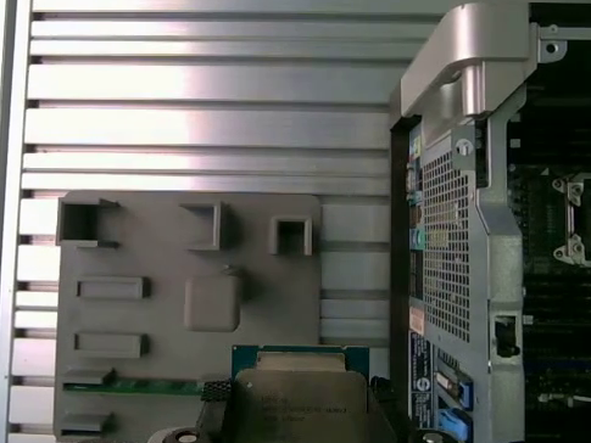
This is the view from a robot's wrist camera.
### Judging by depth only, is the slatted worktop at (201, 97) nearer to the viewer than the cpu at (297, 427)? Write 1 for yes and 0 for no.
0

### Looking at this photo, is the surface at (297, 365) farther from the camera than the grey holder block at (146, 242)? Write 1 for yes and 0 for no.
0

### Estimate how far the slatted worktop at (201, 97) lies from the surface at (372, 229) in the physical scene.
Estimated: 18.5 cm.

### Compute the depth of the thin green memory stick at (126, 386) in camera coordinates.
Roughly 37.7 cm from the viewpoint.

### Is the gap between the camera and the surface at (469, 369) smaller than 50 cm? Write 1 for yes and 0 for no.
1

